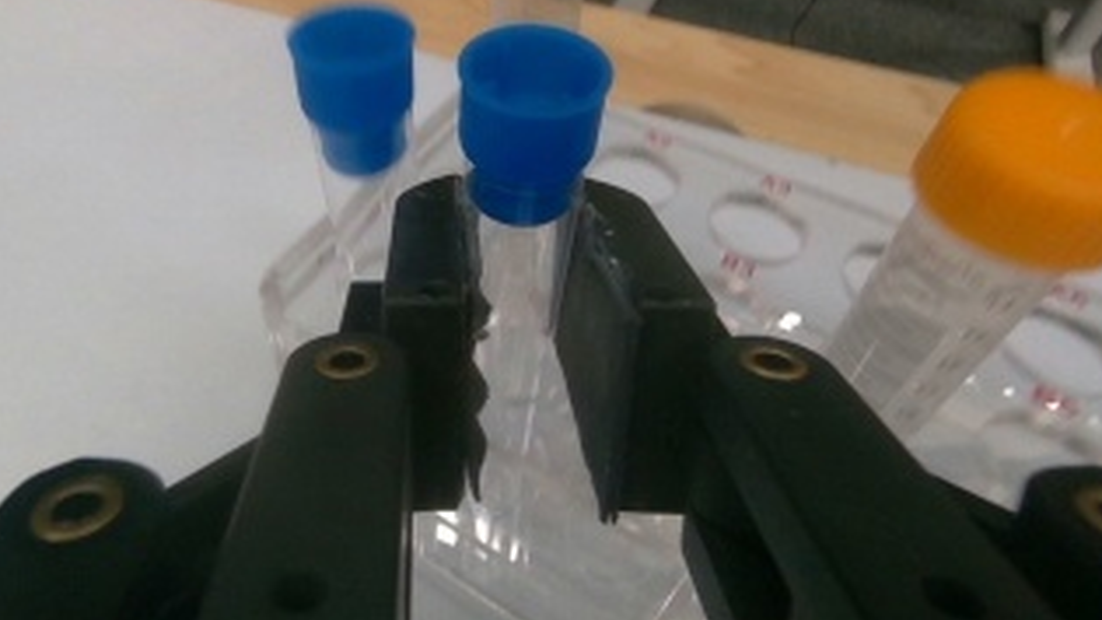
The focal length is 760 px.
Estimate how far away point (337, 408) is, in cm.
6.3
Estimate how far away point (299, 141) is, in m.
0.262
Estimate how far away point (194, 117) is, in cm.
27.1
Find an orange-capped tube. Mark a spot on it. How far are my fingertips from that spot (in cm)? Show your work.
Where the fingertips would meet: pixel (499, 246), depth: about 11.2 cm
Orange-capped tube: pixel (1044, 173), depth: about 7.5 cm
Ahead = object depth - fingertip depth = 7.5 - 11.2 = -3.7 cm
Right of the fingertips: about 5.1 cm
Down from the fingertips: about -0.9 cm
Straight-line distance = sqrt(ahead^2 + right^2 + down^2) = sqrt((-3.7)^2 + 5.1^2 + (-0.9)^2) = 6.4 cm
